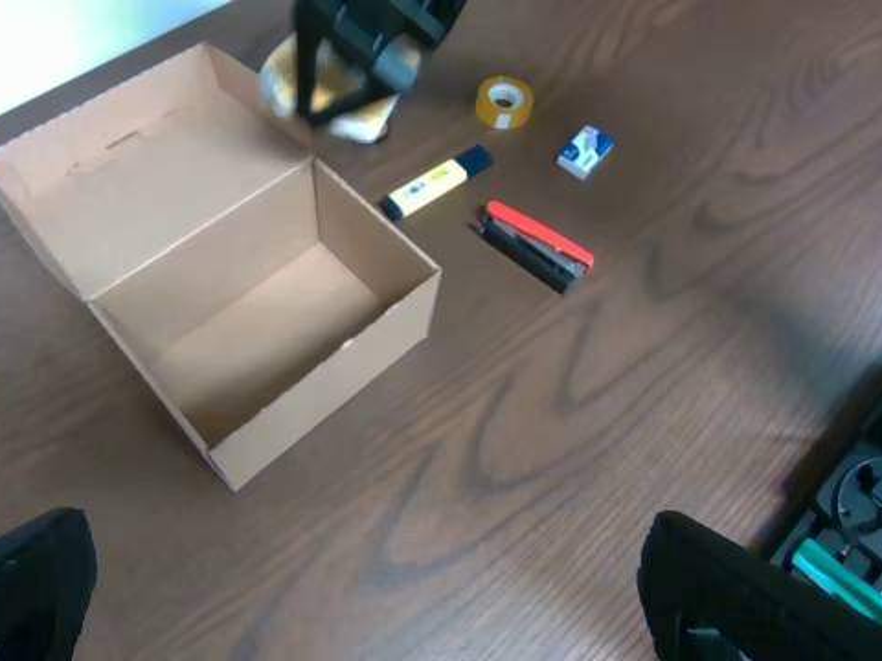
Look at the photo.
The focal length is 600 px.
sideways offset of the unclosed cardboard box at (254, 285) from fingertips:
9 centimeters left
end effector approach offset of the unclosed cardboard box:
40 centimeters
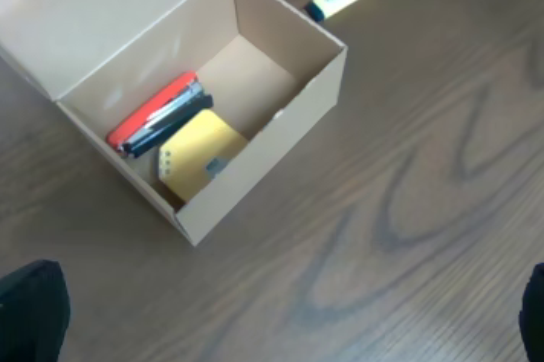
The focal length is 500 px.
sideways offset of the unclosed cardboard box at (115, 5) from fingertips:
15 centimeters left
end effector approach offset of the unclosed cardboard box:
36 centimeters
